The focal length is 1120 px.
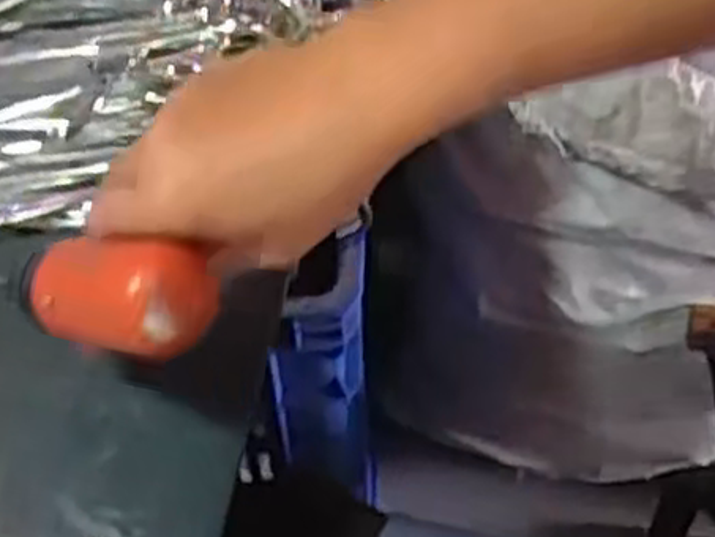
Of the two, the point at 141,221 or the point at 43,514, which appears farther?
the point at 43,514

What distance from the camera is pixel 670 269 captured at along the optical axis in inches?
31.92

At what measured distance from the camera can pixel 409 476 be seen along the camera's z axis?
1.091 m

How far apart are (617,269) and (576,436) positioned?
0.724ft

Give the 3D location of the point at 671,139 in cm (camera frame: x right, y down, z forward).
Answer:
(18.8, -7.8, 68.1)

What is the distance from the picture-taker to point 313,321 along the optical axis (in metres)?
0.748

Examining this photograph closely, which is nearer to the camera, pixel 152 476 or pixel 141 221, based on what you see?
pixel 141 221

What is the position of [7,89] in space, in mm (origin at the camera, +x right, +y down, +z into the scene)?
(-193, -99, 605)

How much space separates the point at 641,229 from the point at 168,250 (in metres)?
0.468

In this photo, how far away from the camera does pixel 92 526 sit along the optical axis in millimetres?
459

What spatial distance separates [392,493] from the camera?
109.5cm

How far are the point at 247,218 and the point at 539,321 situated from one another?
0.496 meters

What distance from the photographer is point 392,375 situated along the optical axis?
1.341 meters

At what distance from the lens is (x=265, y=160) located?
15.59 inches

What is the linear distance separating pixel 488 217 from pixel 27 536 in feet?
1.485

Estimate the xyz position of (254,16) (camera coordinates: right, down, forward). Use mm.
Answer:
(-54, -131, 575)

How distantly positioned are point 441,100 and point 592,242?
43.0 centimetres

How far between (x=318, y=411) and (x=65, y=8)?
35.2 cm

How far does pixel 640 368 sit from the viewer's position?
882 millimetres

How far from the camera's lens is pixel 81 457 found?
0.479 metres
